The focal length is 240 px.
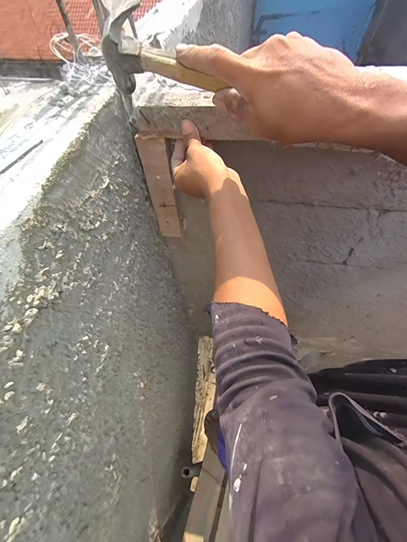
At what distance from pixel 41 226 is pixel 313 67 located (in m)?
0.30

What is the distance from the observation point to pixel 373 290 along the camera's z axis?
2.412 ft

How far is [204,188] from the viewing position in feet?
1.10

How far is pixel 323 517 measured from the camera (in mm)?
146

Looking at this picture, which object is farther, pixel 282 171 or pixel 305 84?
pixel 282 171

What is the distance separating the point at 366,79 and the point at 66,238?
1.108ft

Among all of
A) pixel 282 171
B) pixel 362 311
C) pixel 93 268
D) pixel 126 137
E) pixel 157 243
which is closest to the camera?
pixel 93 268

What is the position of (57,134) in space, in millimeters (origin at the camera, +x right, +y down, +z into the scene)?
(-175, -164, 290)

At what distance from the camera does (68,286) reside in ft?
0.97

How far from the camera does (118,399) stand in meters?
0.49

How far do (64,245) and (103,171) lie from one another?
0.13 metres

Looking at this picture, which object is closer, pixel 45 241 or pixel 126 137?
pixel 45 241

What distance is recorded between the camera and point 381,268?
2.094 ft

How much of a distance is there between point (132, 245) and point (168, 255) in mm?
231

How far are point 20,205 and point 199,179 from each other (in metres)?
0.21

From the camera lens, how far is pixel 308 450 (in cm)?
18.1

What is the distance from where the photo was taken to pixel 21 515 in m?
0.27

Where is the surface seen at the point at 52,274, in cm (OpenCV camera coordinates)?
(-17.0, 0.4, 27.3)

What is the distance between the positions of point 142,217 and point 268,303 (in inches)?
12.54

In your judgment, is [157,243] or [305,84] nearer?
[305,84]

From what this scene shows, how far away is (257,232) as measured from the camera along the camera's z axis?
32.9cm

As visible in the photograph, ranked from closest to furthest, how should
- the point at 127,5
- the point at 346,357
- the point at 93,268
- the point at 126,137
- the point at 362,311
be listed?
1. the point at 127,5
2. the point at 93,268
3. the point at 126,137
4. the point at 362,311
5. the point at 346,357

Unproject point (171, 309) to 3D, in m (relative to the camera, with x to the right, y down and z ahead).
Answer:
(-0.107, 0.127, 0.798)
